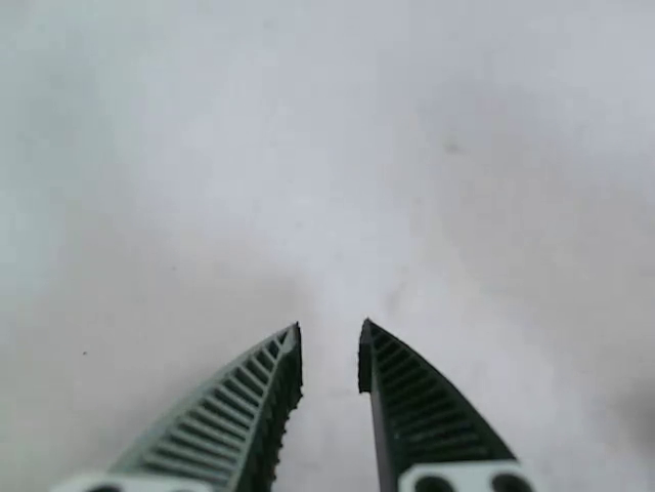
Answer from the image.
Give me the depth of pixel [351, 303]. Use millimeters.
around 162 mm
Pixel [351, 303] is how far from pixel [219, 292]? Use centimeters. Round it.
around 5 cm
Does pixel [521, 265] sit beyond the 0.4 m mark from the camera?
no
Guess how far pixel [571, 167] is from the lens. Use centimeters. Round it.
around 17 cm
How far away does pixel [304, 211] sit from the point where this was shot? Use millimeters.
around 165 mm
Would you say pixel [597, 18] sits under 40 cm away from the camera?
yes
